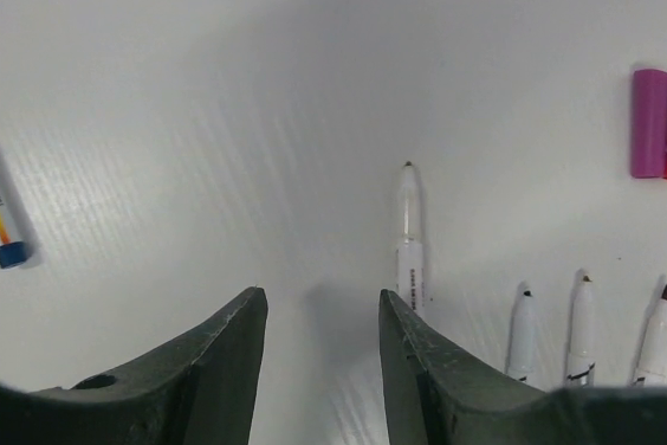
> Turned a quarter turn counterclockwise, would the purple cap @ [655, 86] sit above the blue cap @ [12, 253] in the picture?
Yes
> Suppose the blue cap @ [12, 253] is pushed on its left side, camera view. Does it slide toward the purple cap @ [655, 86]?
Yes
